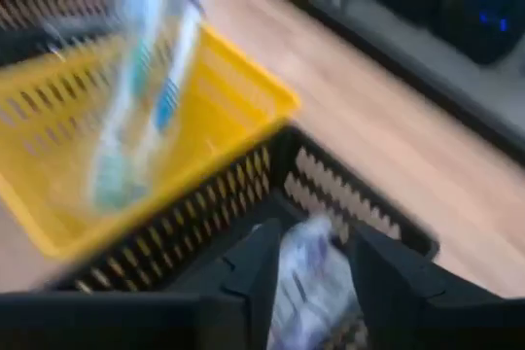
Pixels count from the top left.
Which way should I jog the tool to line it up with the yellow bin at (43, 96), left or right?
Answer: left
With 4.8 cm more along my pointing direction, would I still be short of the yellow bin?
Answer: yes
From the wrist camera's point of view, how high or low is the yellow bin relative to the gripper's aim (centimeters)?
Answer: 3.6 cm up
